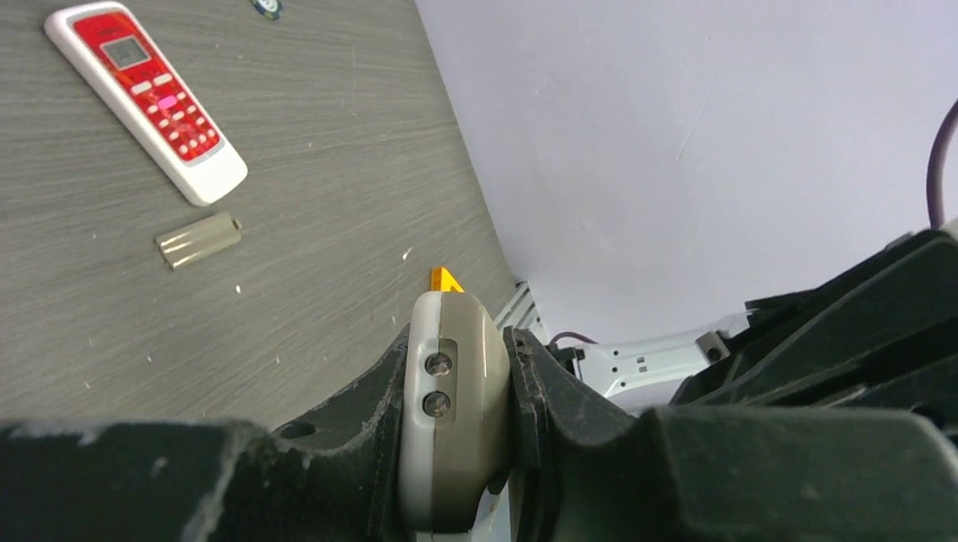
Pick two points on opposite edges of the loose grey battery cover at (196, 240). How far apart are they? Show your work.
Actual size: about 5.6 cm
Edges: (161, 255), (238, 224)
Apparent size = sqrt((238 - 161)^2 + (255 - 224)^2) = 83 px
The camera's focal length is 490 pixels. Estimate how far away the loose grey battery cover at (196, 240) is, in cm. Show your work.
Distance from the camera = focal length * actual size / apparent size = 490 * 5.6 / 83 = 33.1 cm
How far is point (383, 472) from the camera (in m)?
0.07
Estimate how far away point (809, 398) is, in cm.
14.9
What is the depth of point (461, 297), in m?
0.10
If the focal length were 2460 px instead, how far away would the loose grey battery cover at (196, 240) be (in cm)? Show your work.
Distance from the camera = focal length * actual size / apparent size = 2460 * 5.6 / 83 = 166.0 cm
